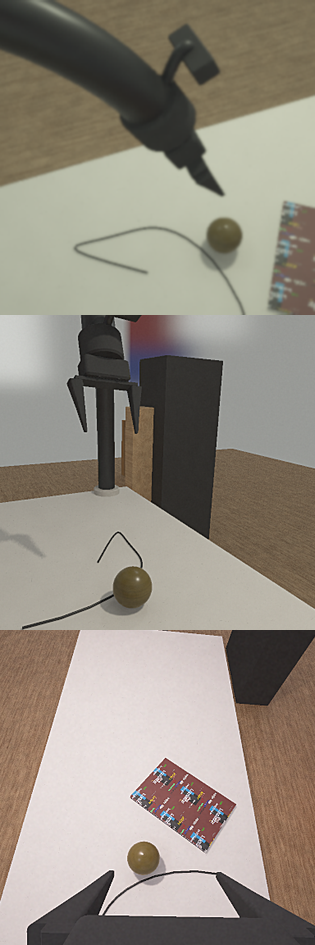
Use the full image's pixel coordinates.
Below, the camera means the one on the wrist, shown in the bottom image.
(1) Still short of the book near (183, 803) after the jaws advance 20cm straight ahead?
Solution: Yes.
(2) Relative to the hand, does the ball near (143, 858) fall on the left or right? Answer in a sentence.
Solution: That's left.
(3) how much do we translate the arm in the plane at right angles to the fingers to target the book near (183, 803)
Tell me briefly.
Solution: Roughly 6.4cm right and 4.1cm up.
(4) In gripper-forward terms, how far away is the ball near (143, 858) from the tips? Tell me briefly.
Solution: 21.8cm in the pointing direction.
